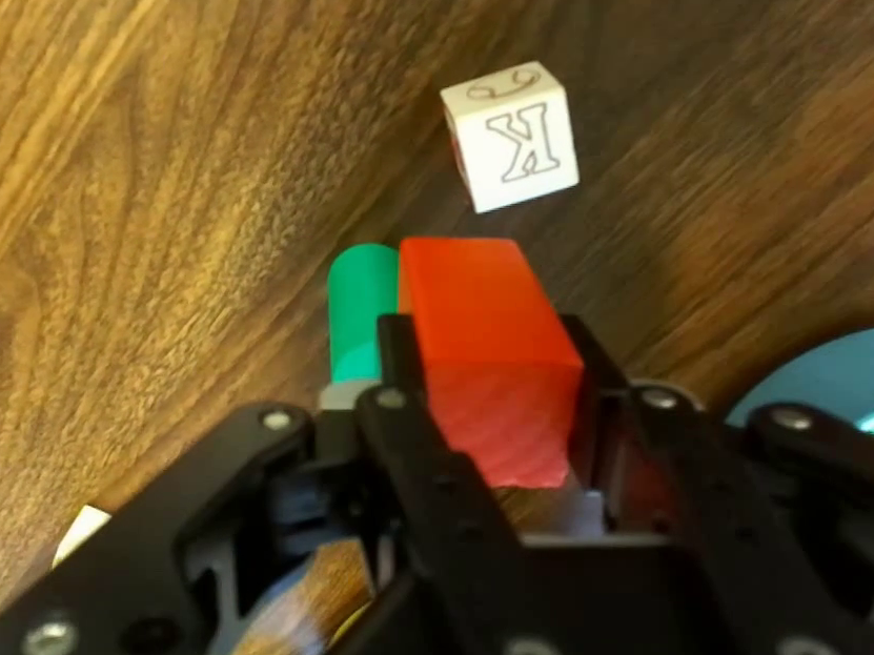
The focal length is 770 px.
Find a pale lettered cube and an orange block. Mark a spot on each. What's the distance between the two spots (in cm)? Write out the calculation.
Pale lettered cube: pixel (514, 140), depth ≈ 21.2 cm
Orange block: pixel (495, 312), depth ≈ 15.4 cm
Difference in the image plane ≈ 4.8 cm
Depth difference = 21.2 - 15.4 = 5.8 cm
Distance = √(difference in the image plane² + depth difference²) = √(4.8² + 5.8²) = 7.5 cm
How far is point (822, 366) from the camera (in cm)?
26.4
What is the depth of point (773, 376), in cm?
28.1
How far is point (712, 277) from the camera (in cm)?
27.0
